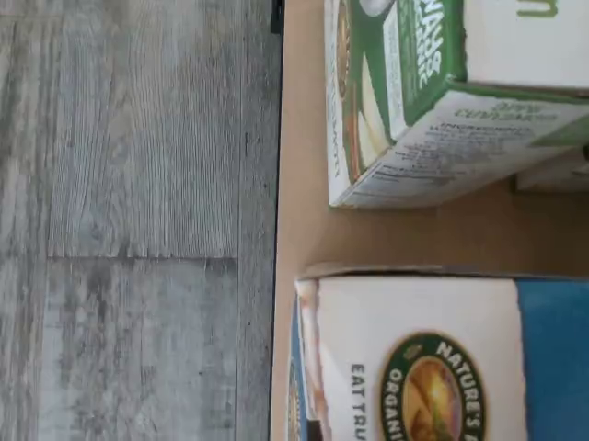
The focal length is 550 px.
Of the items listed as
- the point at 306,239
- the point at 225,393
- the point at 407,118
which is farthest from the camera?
the point at 225,393

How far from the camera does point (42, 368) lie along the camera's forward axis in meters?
0.381

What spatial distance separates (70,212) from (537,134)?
330 mm

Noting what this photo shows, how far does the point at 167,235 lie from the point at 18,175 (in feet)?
0.371

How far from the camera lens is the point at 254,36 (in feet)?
1.365

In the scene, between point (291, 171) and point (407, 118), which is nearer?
point (407, 118)

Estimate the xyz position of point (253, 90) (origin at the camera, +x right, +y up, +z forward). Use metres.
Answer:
(-0.036, 0.104, 0.411)

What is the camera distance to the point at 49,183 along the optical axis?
0.396m

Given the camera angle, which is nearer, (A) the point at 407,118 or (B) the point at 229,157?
(A) the point at 407,118

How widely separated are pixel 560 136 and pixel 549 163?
13.1cm

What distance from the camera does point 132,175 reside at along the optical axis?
0.399 m

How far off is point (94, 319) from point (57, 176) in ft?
0.342

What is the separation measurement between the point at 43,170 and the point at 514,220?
1.044 feet

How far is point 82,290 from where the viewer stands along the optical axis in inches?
15.28

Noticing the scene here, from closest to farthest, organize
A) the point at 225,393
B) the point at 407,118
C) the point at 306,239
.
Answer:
the point at 407,118, the point at 306,239, the point at 225,393

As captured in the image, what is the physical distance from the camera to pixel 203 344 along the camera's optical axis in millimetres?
389

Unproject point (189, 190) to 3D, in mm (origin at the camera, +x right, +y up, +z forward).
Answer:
(-82, 29, 400)

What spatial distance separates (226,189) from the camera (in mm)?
402

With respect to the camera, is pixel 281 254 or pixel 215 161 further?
pixel 215 161

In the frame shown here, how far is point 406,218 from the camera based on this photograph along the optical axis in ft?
1.059

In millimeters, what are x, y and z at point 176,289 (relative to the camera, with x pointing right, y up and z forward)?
(-89, -42, 392)

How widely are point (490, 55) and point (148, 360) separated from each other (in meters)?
0.327

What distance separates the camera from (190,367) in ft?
1.268
